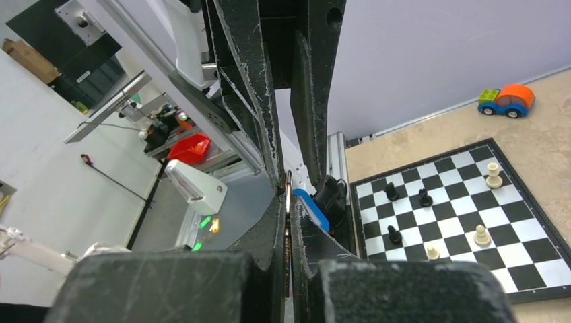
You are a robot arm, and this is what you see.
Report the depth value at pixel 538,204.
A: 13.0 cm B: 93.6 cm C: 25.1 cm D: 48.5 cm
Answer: D: 48.5 cm
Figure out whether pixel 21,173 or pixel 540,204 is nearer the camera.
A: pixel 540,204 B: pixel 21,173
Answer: A: pixel 540,204
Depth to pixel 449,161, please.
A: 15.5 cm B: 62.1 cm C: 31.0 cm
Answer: B: 62.1 cm
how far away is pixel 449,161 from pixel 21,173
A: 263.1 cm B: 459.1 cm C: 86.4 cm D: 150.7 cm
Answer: A: 263.1 cm
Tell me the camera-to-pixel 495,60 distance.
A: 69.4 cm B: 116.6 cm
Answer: A: 69.4 cm
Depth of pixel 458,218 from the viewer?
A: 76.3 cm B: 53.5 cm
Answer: B: 53.5 cm
